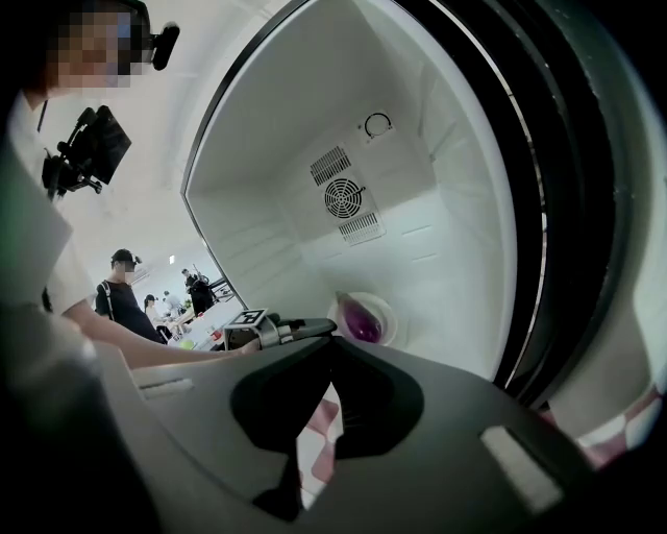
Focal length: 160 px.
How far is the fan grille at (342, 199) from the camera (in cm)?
32.8
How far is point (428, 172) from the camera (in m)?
0.219
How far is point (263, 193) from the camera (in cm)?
34.6
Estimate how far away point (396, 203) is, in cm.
27.1
